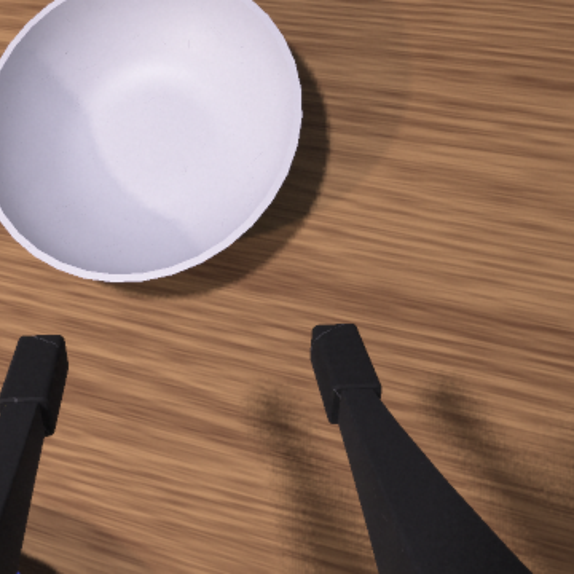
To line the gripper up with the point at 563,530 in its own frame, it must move 0.11 m down.
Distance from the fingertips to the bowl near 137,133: 0.17 m.
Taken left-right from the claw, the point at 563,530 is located 0.13 m to the right.
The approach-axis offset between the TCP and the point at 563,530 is 0.03 m.
